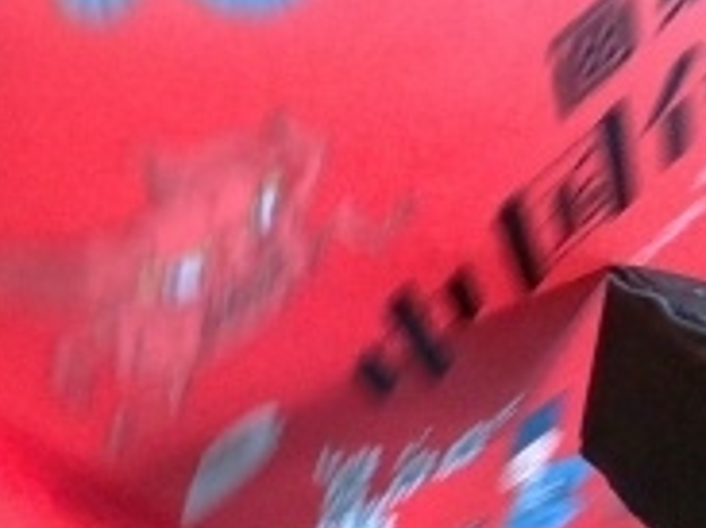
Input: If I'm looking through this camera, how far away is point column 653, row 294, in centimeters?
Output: 9.9
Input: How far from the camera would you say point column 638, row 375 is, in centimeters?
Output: 9.9
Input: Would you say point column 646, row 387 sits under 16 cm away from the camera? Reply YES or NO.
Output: YES
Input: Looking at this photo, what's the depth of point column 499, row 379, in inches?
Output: 5.3
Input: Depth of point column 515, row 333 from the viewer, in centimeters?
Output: 13.0
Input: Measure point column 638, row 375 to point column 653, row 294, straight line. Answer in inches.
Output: 0.4
